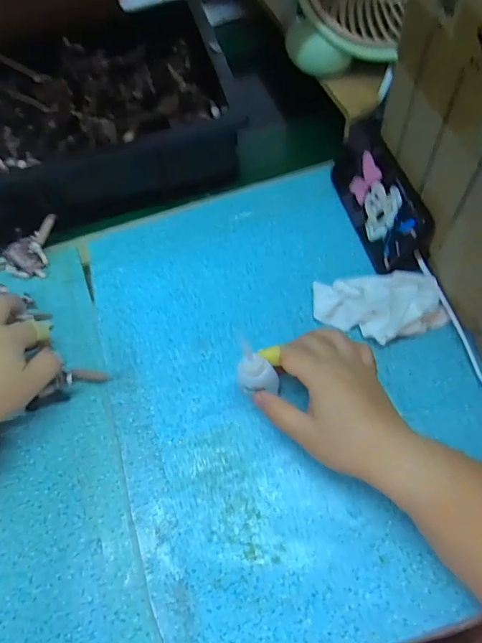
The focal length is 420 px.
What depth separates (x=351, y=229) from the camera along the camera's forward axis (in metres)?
0.442

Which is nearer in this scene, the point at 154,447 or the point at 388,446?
the point at 388,446

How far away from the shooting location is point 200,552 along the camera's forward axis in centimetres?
31.0

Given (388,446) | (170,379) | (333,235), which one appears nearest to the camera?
(388,446)

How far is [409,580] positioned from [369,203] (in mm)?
320

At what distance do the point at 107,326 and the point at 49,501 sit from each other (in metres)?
0.162

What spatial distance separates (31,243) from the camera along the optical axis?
1.491 ft

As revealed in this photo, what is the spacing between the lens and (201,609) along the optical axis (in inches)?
11.55

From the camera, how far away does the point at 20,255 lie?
1.472 ft

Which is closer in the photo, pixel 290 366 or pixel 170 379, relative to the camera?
pixel 290 366

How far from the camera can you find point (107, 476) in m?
0.344

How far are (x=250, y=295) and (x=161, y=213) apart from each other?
16.2cm

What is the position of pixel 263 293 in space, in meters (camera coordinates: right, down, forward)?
(0.022, -0.027, 0.416)

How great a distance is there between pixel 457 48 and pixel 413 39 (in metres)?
0.060

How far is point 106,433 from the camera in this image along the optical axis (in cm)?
36.2

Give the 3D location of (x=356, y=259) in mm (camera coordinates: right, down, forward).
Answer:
(117, -63, 425)

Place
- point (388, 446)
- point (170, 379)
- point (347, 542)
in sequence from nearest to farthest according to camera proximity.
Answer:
1. point (388, 446)
2. point (347, 542)
3. point (170, 379)

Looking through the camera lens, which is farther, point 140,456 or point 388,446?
point 140,456

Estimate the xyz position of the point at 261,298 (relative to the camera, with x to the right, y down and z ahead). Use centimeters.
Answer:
(2.0, -2.2, 41.3)

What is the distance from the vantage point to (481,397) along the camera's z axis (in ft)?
1.114

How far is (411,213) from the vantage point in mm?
362

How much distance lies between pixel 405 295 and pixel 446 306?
3.5 centimetres

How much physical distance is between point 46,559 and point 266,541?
168mm
